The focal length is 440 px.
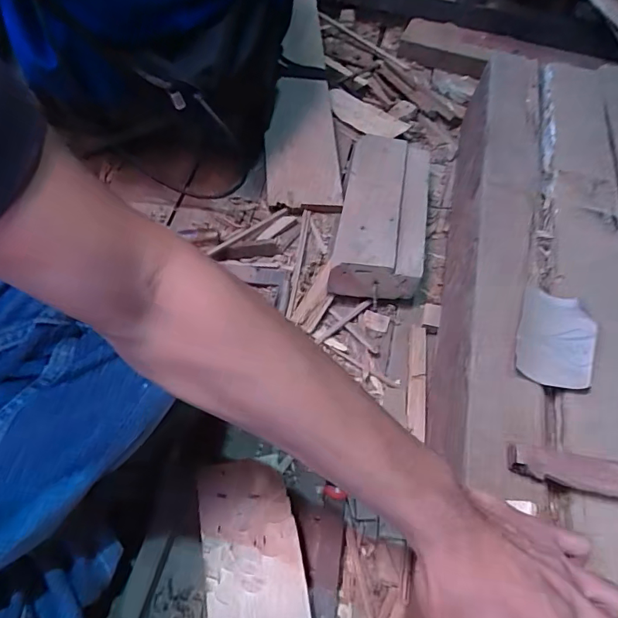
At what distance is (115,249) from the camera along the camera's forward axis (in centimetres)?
19.9

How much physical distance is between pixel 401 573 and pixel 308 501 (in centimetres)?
10.4

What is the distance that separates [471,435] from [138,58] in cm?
52.2

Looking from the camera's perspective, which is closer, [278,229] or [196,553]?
[196,553]

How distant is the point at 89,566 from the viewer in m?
0.354

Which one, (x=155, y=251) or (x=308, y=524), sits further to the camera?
(x=308, y=524)

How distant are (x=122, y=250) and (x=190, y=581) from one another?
1.106 ft

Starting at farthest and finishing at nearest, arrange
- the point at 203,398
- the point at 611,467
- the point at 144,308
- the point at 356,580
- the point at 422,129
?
the point at 422,129
the point at 356,580
the point at 611,467
the point at 203,398
the point at 144,308

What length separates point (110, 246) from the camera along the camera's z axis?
0.649ft

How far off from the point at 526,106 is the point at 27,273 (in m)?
0.602

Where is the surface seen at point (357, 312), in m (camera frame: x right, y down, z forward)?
(0.059, 0.004, 0.542)

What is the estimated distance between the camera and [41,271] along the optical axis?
0.184 metres

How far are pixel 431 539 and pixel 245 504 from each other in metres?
0.211

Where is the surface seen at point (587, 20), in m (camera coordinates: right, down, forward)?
(0.482, -0.498, 0.768)

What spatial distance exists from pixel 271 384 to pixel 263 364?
12 mm

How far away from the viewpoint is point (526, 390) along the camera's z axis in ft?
1.217

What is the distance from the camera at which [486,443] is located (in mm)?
347

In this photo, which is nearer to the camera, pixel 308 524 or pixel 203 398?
pixel 203 398

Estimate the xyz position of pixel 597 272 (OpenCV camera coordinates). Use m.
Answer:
(0.283, -0.036, 0.437)

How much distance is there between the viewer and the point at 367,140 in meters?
0.623

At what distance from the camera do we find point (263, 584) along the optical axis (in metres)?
0.378

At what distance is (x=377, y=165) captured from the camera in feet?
1.888

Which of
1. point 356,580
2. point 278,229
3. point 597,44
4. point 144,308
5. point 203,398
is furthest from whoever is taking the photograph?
point 597,44
